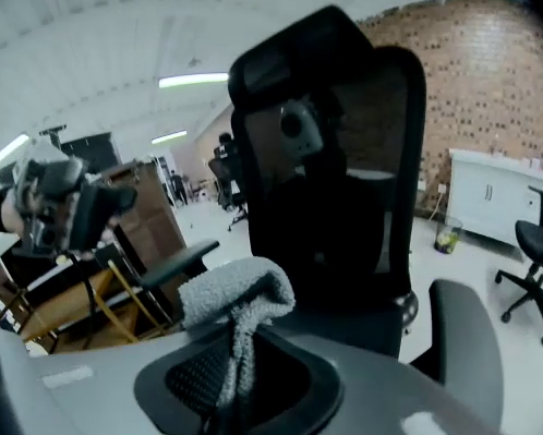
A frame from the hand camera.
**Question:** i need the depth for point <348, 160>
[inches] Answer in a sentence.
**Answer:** Measured from the camera, point <348, 160> is 13.7 in away.

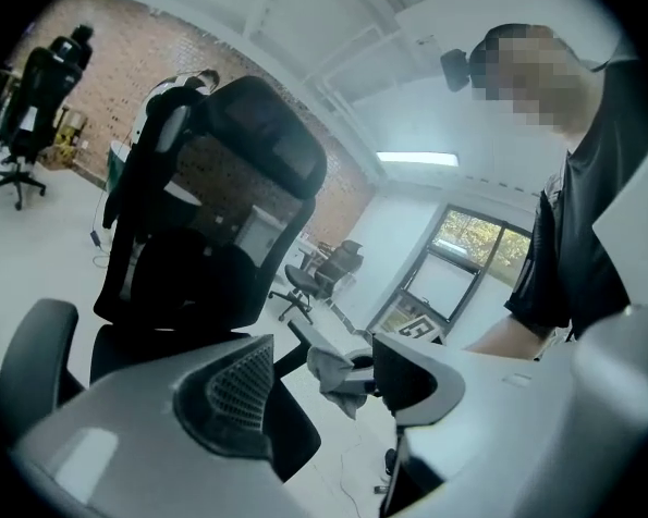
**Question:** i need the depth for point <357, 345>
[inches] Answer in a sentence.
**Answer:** Measured from the camera, point <357, 345> is 87.6 in away.

